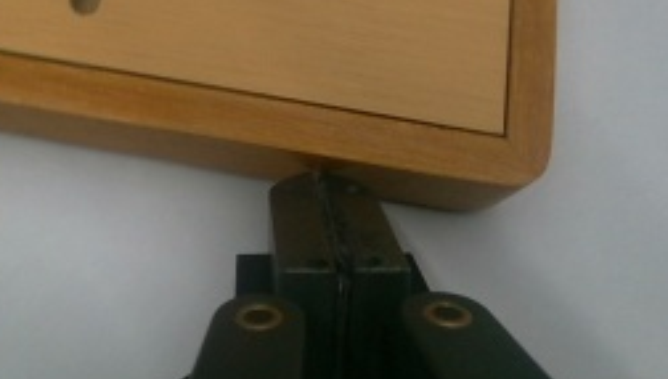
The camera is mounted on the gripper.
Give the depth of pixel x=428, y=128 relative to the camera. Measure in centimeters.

10.0 centimeters

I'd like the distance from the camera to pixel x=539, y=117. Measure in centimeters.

10.3 centimeters

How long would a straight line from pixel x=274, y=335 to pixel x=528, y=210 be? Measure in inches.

2.9 inches

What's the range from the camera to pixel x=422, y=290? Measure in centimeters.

8.4 centimeters

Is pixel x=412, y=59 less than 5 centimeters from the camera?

no

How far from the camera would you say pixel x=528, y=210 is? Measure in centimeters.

12.4 centimeters

